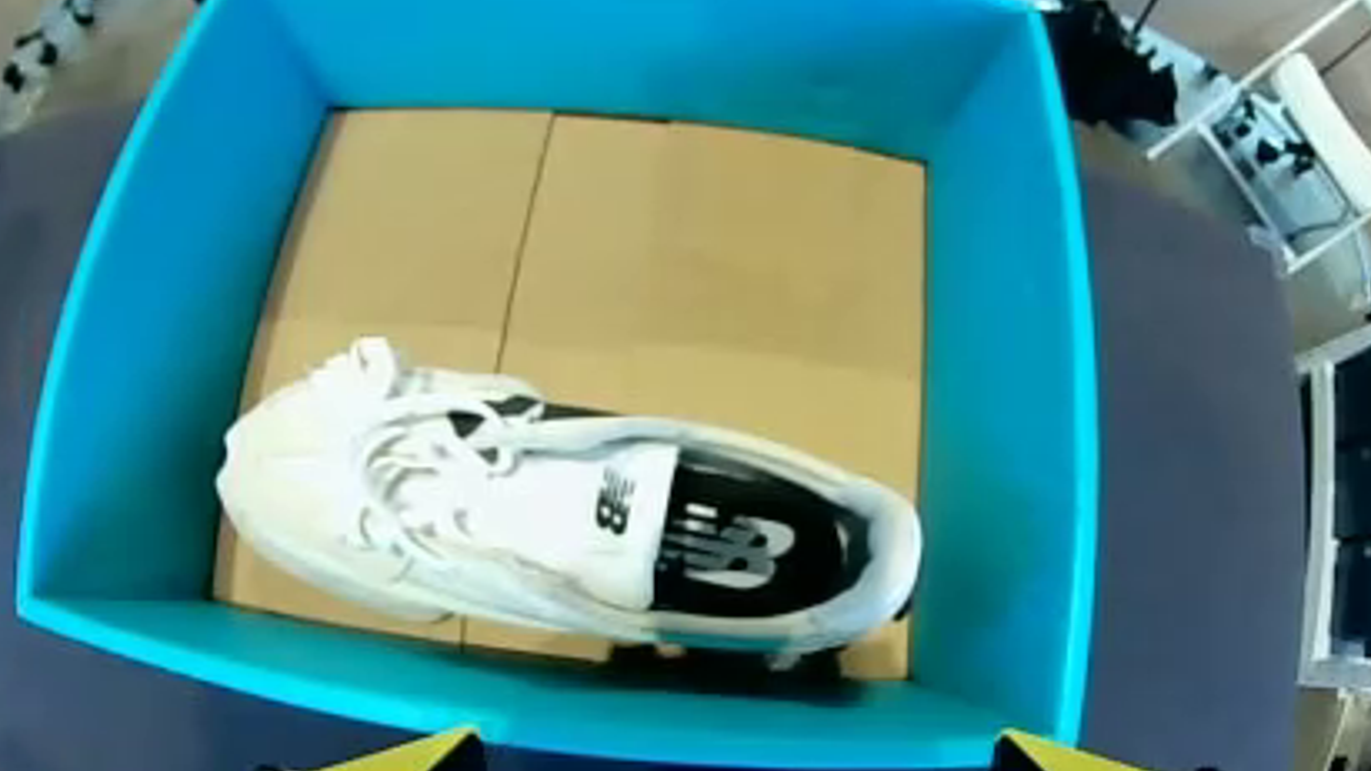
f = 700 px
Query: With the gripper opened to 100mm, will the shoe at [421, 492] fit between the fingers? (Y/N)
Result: Y
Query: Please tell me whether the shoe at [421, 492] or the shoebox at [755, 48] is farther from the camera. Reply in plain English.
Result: Between the shoe at [421, 492] and the shoebox at [755, 48], the object deeper in the scene is the shoebox.
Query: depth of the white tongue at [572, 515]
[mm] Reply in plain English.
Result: From the look of it, the white tongue at [572, 515] is 217mm from the camera.
